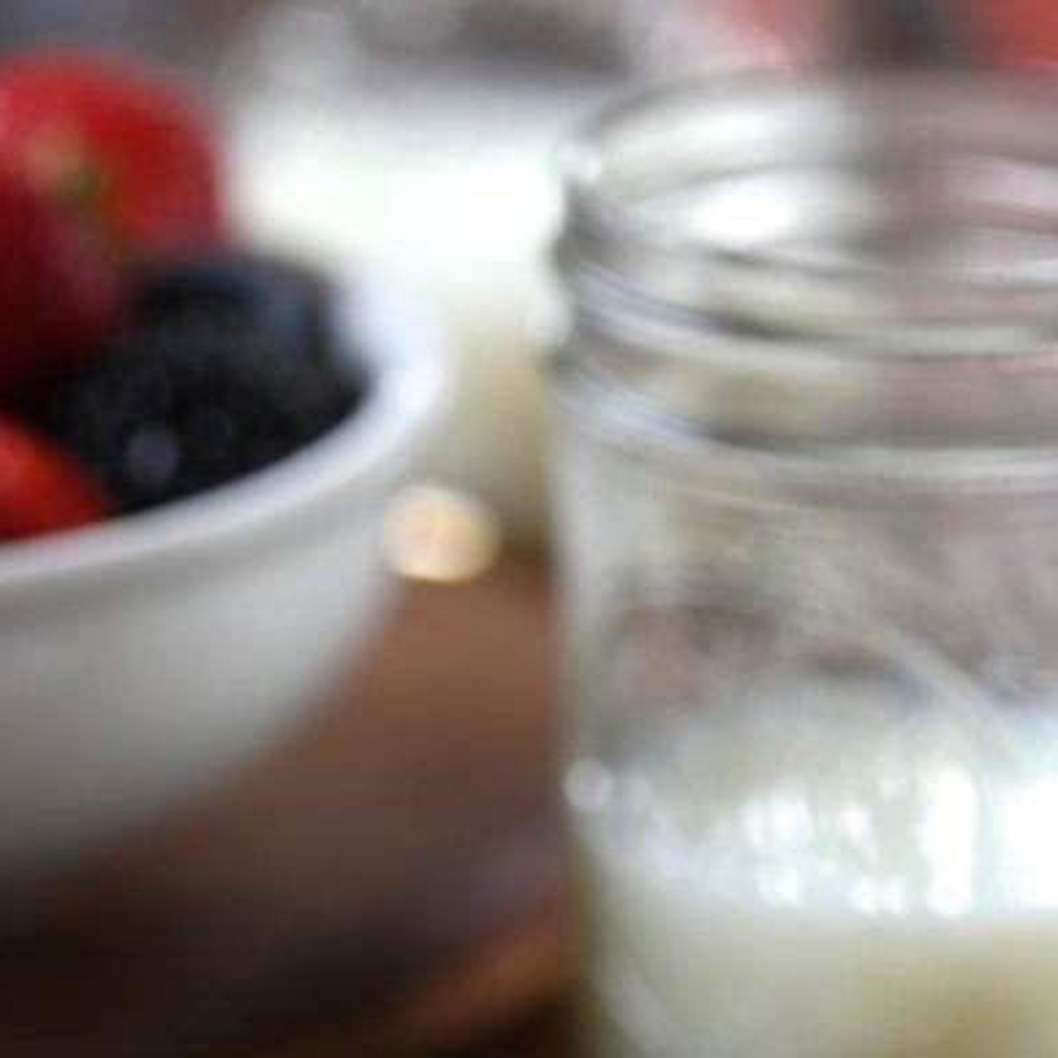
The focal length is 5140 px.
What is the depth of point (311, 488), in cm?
52.9
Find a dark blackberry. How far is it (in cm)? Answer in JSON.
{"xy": [194, 403], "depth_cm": 53.9}
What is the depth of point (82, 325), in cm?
55.1
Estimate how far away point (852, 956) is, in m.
0.506
